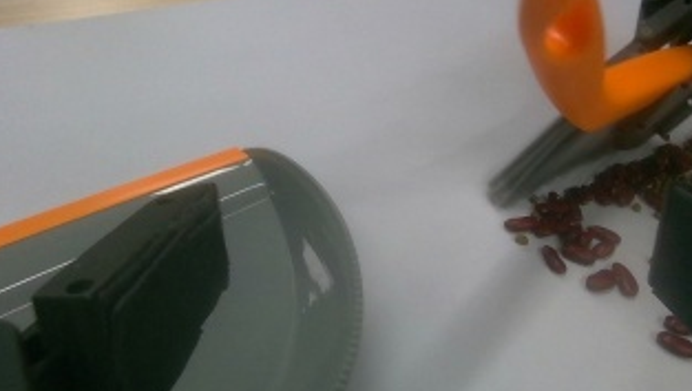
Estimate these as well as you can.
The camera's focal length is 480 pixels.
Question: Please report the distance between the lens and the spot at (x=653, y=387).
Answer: 175 millimeters.

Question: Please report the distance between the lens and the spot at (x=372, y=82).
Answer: 311 millimeters.

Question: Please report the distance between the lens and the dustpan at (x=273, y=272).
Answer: 199 millimeters.

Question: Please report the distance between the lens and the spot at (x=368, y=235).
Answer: 218 millimeters.

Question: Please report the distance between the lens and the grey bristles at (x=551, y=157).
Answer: 233 millimeters.

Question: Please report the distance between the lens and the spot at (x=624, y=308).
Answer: 200 millimeters.

